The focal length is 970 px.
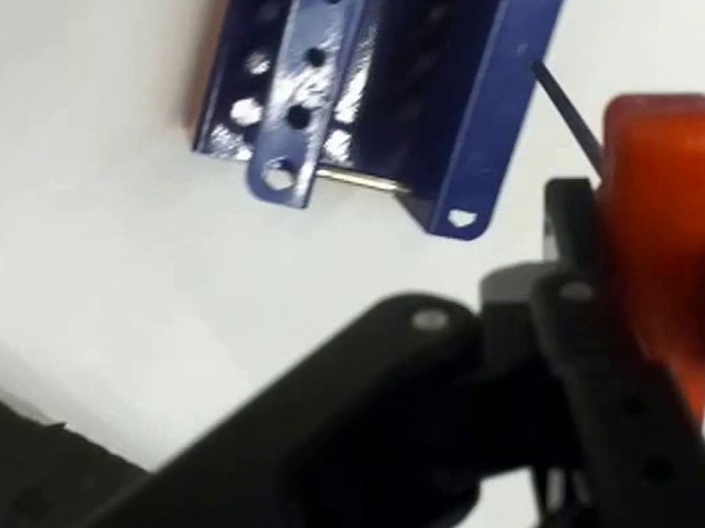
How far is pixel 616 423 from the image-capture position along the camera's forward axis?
0.09 metres

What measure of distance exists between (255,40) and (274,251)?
0.284 feet

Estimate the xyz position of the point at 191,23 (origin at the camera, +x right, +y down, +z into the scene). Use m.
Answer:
(-0.054, -0.082, 0.341)

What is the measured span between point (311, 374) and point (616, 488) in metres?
0.04

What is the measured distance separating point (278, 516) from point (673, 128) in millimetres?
82

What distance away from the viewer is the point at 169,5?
338 millimetres

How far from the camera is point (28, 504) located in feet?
4.46

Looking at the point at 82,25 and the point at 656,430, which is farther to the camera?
the point at 82,25

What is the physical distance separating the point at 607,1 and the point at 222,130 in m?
0.17

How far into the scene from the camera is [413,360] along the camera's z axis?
0.11 m

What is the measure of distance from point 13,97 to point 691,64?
0.26m

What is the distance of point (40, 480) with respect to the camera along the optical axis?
1350mm

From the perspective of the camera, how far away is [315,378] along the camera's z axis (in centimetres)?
10.9

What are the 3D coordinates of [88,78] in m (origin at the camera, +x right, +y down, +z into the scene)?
(-0.087, -0.063, 0.342)

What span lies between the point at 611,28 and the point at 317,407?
0.32 metres

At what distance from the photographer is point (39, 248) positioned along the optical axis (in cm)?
35.9

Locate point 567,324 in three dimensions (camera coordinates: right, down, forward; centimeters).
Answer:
(2.6, 0.7, 11.5)

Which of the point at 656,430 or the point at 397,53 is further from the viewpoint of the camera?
the point at 397,53

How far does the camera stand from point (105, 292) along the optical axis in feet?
1.21

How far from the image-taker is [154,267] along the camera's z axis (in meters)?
0.37

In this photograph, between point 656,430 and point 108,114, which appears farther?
point 108,114
